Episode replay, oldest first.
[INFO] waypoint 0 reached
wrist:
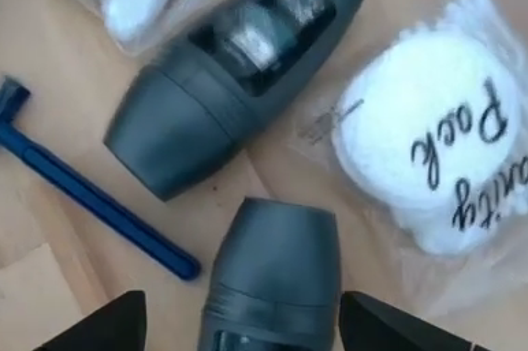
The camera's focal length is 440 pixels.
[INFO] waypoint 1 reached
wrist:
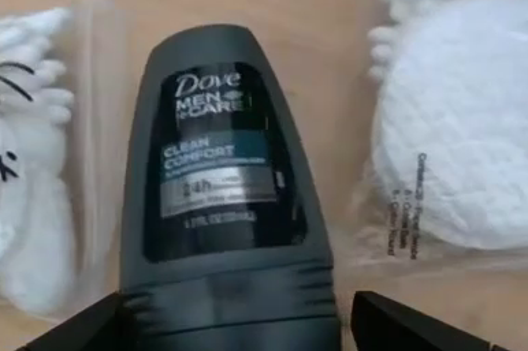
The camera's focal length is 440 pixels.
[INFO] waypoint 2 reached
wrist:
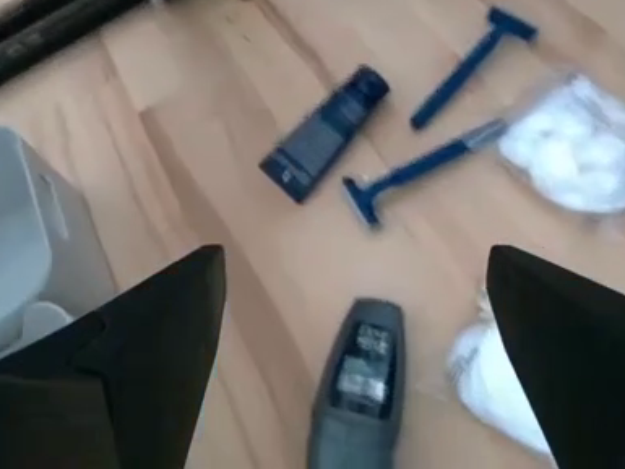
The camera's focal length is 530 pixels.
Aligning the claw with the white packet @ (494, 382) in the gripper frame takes 8.1 cm to the right and 12.9 cm down.
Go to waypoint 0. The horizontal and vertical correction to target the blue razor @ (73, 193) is 6.4 cm to the left and 1.2 cm up.
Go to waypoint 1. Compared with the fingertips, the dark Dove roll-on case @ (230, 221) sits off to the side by 0.5 cm to the left.
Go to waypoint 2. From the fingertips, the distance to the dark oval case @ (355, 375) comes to 17.9 cm.
